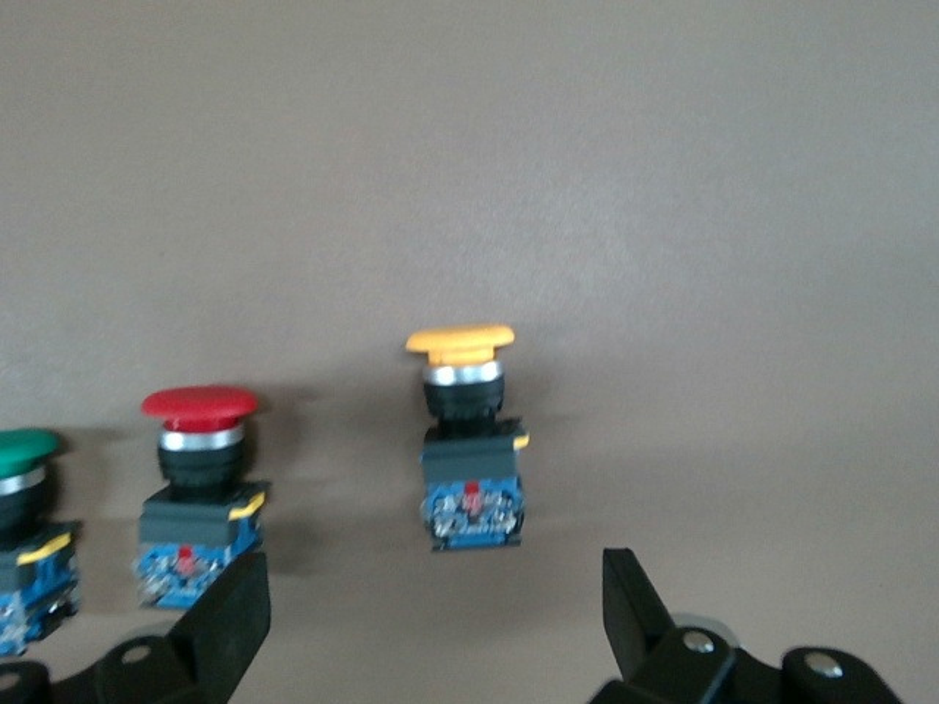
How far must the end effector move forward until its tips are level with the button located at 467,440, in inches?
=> 1.7
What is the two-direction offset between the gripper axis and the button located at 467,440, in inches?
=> 0.4 right, 0.9 up
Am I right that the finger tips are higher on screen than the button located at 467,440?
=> no
